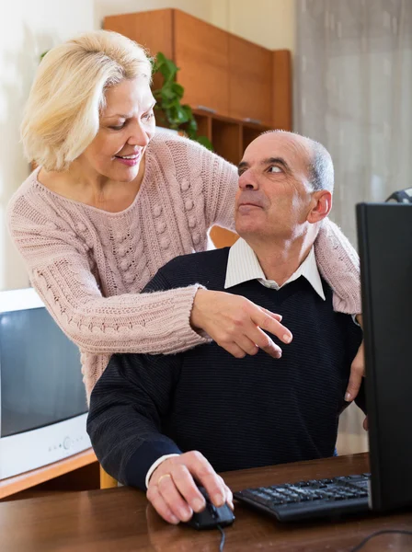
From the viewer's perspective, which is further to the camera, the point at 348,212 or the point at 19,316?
the point at 348,212

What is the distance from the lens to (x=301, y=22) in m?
5.06

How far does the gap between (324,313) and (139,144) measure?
0.54 m

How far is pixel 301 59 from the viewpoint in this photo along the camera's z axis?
509 centimetres

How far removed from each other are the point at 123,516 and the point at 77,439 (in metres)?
1.88

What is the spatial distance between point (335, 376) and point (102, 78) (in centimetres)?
78

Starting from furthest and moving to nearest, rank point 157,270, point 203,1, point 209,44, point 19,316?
point 203,1 → point 209,44 → point 19,316 → point 157,270

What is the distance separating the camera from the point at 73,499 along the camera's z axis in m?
1.18

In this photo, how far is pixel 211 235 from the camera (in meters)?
4.20

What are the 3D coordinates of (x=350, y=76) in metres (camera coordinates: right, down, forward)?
(0.91, -1.25, 5.00)

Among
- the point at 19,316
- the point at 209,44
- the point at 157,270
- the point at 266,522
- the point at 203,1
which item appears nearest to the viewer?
the point at 266,522

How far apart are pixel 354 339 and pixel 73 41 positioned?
886 mm

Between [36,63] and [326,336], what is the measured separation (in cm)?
244

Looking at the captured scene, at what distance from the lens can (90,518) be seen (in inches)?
42.8

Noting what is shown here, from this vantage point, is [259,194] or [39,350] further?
[39,350]

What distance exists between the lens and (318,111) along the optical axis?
16.6 ft

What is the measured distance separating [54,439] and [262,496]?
185cm

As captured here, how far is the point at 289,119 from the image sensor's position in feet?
17.0

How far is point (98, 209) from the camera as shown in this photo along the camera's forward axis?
6.02 ft

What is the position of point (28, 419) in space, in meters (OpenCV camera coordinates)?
(-0.61, 0.49, 2.71)

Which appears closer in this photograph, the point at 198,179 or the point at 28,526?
the point at 28,526

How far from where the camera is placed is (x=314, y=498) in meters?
1.08

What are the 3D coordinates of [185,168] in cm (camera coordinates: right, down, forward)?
(-5, -26, 191)
